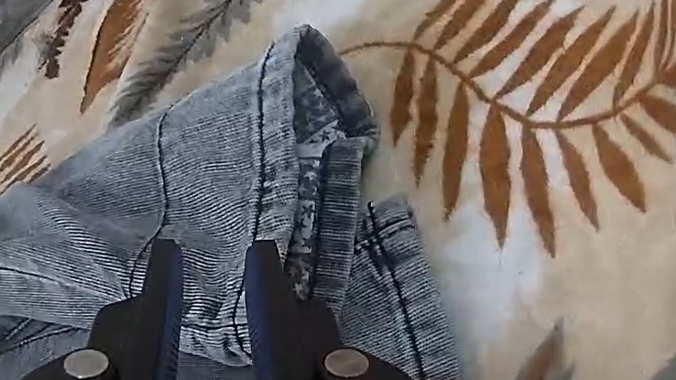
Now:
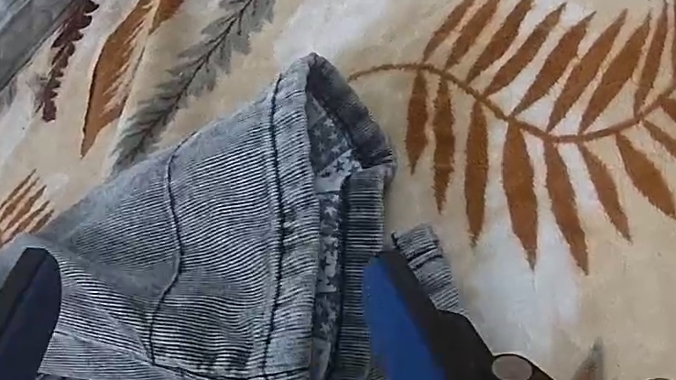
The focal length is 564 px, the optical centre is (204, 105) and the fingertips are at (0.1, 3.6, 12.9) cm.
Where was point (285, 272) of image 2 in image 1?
[261, 228]
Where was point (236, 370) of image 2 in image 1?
[208, 319]
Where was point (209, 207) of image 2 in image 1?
[194, 164]
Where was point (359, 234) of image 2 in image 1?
[336, 200]
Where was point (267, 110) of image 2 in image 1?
[256, 75]
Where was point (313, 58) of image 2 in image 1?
[306, 28]
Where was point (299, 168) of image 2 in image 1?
[281, 132]
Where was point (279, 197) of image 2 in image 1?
[261, 157]
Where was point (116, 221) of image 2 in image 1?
[107, 173]
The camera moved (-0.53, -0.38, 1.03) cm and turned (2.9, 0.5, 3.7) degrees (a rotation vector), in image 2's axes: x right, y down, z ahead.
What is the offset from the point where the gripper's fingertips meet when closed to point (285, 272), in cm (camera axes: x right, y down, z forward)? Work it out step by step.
In image 1: (261, 228)
Lens distortion: too large to triangulate
Estimated depth ≈ 17.1 cm
Right of the camera ≈ 2.5 cm
Down from the camera ≈ 5.3 cm
From the fingertips = (right, down, depth) − fingertips = (2.5, 5.3, 17.1) − (0.1, 3.6, 12.9) = (2.4, 1.7, 4.2) cm
If I closed now, would that point be between the fingertips? no
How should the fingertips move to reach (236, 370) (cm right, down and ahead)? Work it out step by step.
In image 1: (208, 319)
Lens distortion: too large to triangulate
Estimated depth ≈ 16.1 cm
Right of the camera ≈ 1.0 cm
Down from the camera ≈ 8.2 cm
From the fingertips = (right, down, depth) − fingertips = (1.0, 8.2, 16.1) − (0.1, 3.6, 12.9) = (0.9, 4.6, 3.2) cm
If I closed now, would that point be between the fingertips? no
